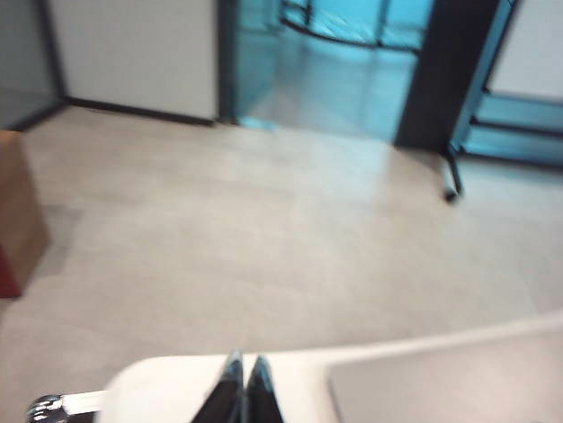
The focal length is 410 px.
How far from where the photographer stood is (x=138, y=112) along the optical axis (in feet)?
8.466

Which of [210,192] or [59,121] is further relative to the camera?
[59,121]

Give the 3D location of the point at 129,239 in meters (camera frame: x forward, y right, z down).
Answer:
(1.610, -0.593, 0.111)

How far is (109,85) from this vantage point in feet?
8.281

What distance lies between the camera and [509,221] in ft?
6.012

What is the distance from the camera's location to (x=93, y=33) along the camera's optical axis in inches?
92.74

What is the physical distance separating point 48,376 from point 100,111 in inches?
75.81

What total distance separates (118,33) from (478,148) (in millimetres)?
2148

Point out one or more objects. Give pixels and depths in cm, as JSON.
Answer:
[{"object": "white table", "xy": [297, 376], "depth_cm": 40.0}, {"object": "pale floor", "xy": [262, 228], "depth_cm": 170.8}]

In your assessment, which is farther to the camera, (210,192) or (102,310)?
(210,192)

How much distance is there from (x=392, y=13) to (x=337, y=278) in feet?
10.406

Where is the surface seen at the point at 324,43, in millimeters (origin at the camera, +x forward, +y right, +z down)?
(4464, 467, -1833)

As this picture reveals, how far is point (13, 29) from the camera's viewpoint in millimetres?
2146

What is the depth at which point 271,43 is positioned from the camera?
3125 mm

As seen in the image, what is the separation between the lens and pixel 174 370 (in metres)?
0.400

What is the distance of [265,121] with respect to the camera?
2.635 meters

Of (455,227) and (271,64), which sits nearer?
(455,227)

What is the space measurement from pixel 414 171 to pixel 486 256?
2.247 ft
